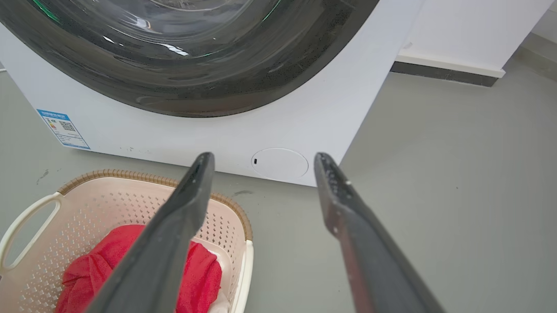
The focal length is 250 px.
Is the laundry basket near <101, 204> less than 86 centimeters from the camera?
yes

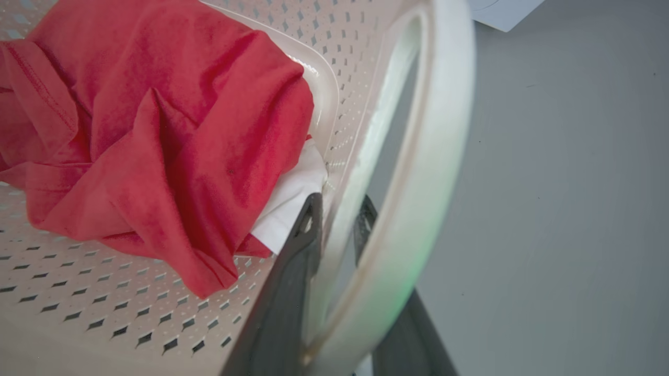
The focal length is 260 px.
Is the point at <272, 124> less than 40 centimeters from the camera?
yes

